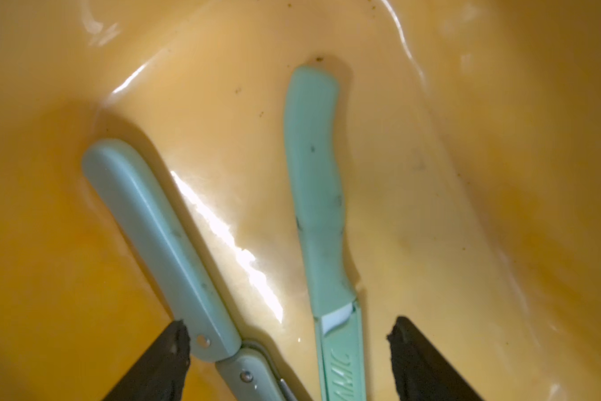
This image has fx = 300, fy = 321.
Sideways and up-down adjustment to point the claw at the mint fruit knife located at 317,193? Tell me briefly.
Shift 1.1 cm to the right and 3.2 cm up.
My fingers vs the grey-green folding fruit knife located at 158,243: how far apart, left to right? Tell me briefly.
5.1 cm to the left, roughly.
how far till the fingertips are even with the grey-green folding fruit knife located at 158,243
Tell me briefly.
Around 3.1 cm to go.
would 1 cm of forward travel leave the gripper short of the mint fruit knife located at 317,193
Reply YES or NO.
YES
